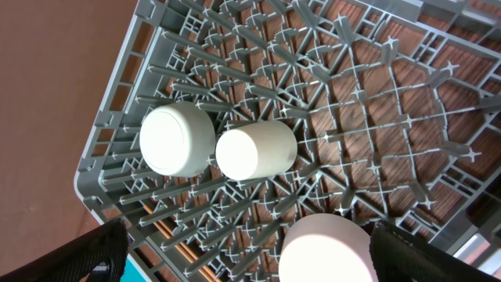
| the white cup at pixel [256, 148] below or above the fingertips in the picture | Above. |
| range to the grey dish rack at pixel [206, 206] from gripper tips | 33.8 cm. |
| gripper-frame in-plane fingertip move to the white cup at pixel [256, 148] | Right by 0.7 cm and down by 4.9 cm. |
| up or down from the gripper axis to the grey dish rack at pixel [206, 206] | Down. |
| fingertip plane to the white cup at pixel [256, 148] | 16.9 cm. |
